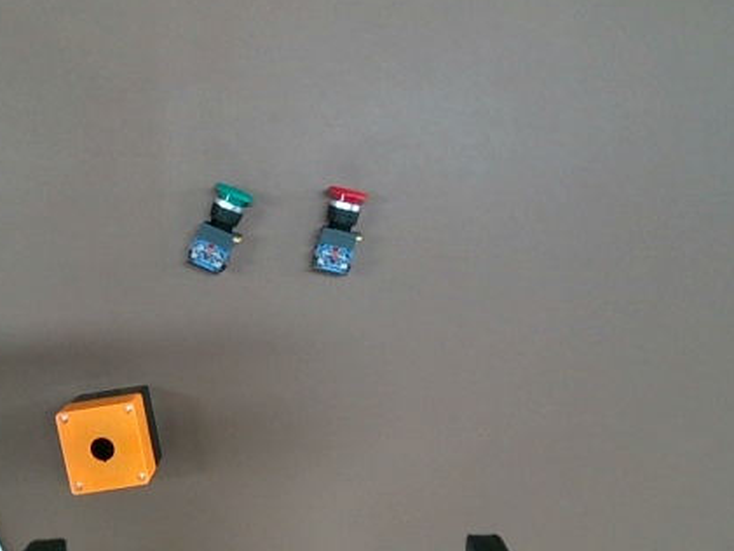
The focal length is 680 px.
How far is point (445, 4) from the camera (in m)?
0.619
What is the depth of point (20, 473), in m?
0.674
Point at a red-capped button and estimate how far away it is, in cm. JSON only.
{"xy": [340, 194], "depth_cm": 62.1}
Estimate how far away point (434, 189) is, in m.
0.644
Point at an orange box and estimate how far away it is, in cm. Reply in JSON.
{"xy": [105, 429], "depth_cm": 60.6}
